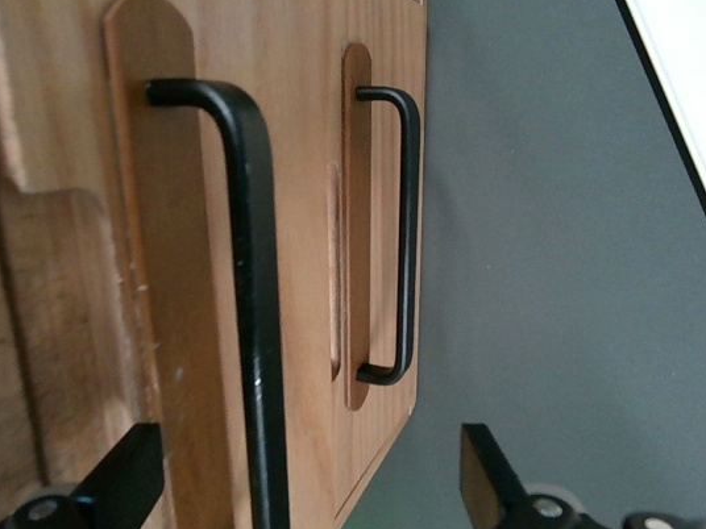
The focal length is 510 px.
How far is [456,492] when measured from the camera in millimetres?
464

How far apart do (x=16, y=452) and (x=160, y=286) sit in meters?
0.05

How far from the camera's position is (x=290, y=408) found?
236mm

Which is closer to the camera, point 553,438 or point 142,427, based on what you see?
point 142,427

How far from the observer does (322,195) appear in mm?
245

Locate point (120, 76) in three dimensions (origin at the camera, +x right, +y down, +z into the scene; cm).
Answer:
(-5.9, -4.7, 12.5)

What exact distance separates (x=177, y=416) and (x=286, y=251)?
0.09 metres

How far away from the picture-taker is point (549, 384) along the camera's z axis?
1.314 feet

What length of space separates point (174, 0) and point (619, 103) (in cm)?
29.4

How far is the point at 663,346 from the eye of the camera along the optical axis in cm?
35.9

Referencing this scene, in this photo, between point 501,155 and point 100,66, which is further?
point 501,155

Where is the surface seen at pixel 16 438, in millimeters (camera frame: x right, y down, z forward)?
(-80, 42, 117)

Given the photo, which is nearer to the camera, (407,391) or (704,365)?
(704,365)

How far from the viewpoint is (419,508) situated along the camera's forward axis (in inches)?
19.13

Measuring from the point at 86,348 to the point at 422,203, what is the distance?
1.014 feet

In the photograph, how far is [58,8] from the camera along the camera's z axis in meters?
0.11

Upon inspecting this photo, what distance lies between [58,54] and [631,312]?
1.220 feet

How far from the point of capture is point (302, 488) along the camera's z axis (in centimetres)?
25.7

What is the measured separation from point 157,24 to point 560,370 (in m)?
0.37

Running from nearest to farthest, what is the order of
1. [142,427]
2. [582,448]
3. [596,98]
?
[142,427]
[596,98]
[582,448]

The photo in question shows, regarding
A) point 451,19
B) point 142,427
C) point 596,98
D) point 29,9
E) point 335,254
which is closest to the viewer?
point 29,9

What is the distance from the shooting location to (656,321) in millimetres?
356

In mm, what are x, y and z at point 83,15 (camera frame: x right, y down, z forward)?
(-64, -59, 117)
